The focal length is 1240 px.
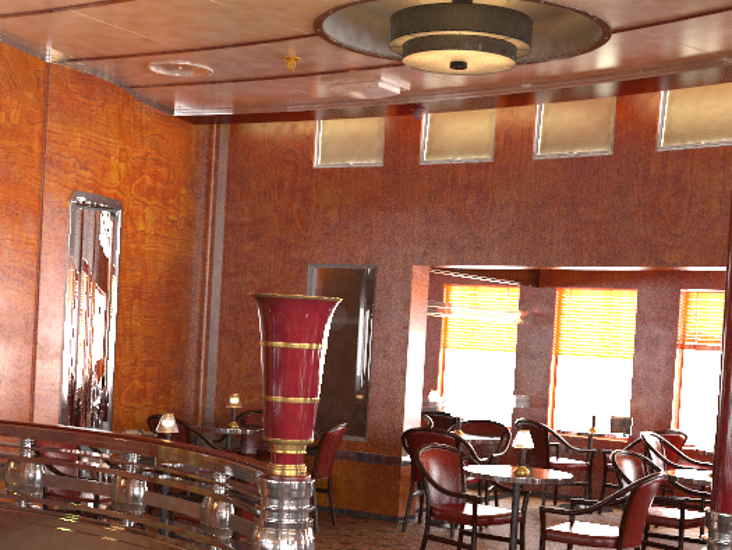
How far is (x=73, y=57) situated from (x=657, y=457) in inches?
222

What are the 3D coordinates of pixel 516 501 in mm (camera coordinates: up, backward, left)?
(-1340, -7281, -891)

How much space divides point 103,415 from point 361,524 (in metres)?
2.19

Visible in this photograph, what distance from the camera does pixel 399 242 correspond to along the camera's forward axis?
9.94 m

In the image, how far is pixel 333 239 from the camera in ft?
33.6

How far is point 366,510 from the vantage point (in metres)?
9.92

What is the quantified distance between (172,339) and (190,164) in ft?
4.87

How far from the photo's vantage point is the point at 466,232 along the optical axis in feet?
31.5

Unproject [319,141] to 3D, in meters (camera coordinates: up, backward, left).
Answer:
(1.10, -10.42, 0.39)

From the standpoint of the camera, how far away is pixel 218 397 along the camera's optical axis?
419 inches

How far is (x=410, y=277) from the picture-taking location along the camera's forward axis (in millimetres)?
9861

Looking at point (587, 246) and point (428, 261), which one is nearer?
point (587, 246)

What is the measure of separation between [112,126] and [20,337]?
5.79ft

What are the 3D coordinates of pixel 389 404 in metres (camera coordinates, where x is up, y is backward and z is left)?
(-1.03, -9.88, -0.19)

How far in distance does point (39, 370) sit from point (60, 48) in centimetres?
210

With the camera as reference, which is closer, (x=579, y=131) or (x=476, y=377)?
(x=579, y=131)

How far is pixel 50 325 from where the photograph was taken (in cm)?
822

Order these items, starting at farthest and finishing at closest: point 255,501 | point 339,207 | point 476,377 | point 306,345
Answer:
point 476,377 > point 339,207 > point 255,501 > point 306,345

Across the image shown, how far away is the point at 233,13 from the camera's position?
694 centimetres

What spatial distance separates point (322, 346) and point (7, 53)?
3712 mm

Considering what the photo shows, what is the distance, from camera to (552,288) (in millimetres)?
12170

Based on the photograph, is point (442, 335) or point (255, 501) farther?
point (442, 335)

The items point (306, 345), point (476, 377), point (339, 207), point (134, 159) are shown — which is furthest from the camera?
point (476, 377)
